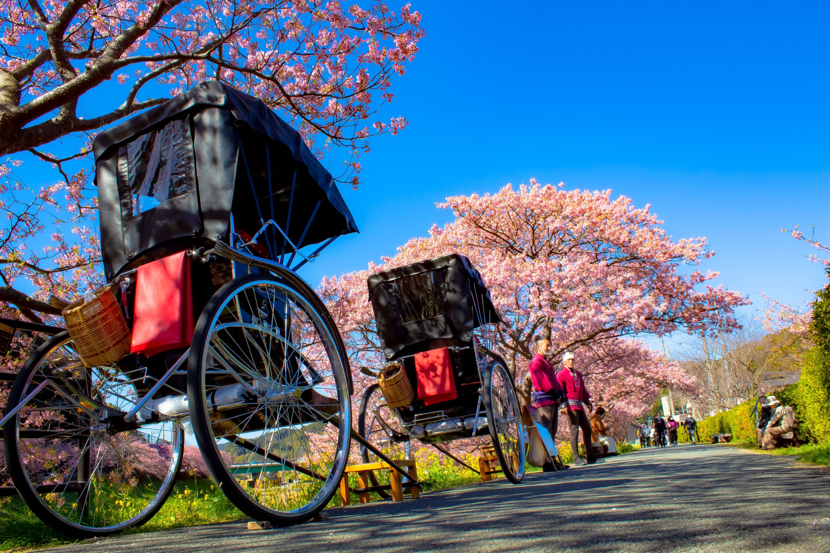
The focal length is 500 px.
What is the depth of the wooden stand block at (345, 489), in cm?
423.8
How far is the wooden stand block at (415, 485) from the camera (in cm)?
432.0
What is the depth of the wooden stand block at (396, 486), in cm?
404.7
